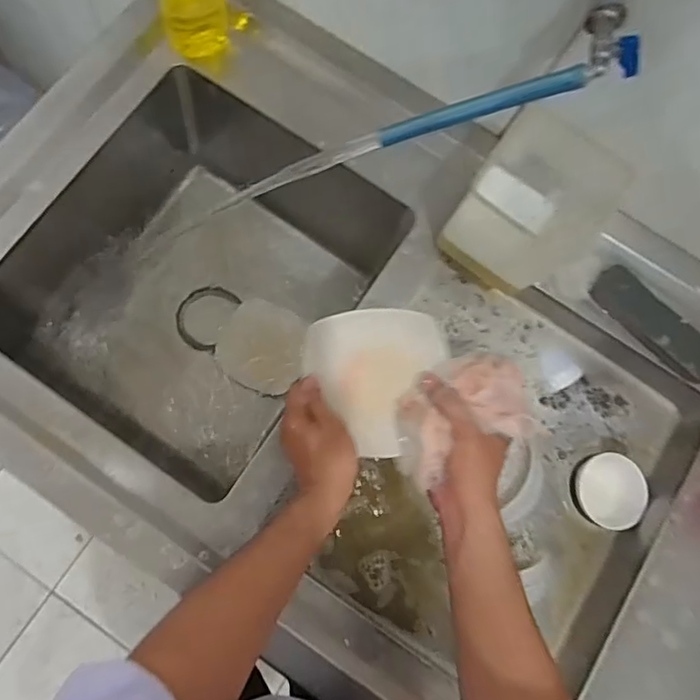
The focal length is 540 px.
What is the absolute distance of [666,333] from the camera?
2.380 ft

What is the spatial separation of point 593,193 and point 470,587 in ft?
1.535

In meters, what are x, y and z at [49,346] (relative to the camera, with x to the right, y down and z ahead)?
(-0.477, -0.004, 0.796)

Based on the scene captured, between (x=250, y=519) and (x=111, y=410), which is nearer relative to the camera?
(x=250, y=519)

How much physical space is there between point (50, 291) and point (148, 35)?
1.313 feet

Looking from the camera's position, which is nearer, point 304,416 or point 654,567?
point 304,416

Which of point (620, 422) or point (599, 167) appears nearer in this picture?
point (599, 167)

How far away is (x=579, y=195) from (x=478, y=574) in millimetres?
458

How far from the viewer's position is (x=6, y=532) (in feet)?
4.223

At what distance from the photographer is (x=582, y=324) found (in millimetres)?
767

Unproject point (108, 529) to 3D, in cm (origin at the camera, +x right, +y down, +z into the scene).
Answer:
(-26.9, 19.9, 56.6)

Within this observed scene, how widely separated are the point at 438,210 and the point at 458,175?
0.165 feet

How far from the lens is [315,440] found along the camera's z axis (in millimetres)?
530

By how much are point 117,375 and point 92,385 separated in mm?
42

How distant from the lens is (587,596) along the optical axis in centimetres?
71.8

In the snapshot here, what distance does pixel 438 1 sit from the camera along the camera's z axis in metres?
0.601

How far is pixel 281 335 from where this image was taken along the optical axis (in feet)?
2.997

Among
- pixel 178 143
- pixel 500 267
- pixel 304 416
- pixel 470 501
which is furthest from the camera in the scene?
pixel 178 143

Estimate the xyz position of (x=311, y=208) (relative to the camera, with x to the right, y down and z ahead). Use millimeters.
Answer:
(-71, -239, 906)

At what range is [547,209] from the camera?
71.1 centimetres

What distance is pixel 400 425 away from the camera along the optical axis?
1.810 feet

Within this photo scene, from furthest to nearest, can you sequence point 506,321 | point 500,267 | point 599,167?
point 506,321 > point 500,267 > point 599,167

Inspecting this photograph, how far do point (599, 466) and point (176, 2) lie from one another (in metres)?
0.826
